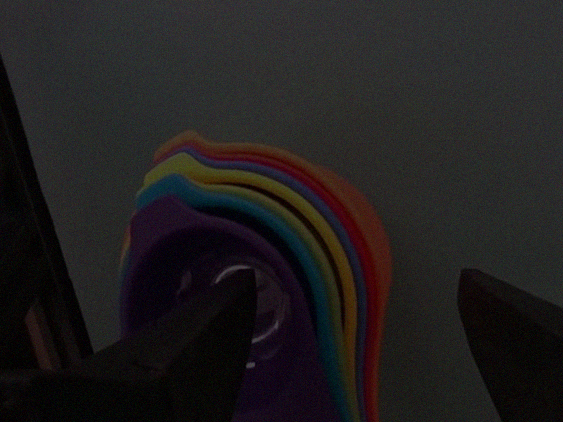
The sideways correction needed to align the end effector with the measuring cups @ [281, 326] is 21 millimeters to the left.
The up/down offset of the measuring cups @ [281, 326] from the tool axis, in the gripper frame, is 14 millimeters down.
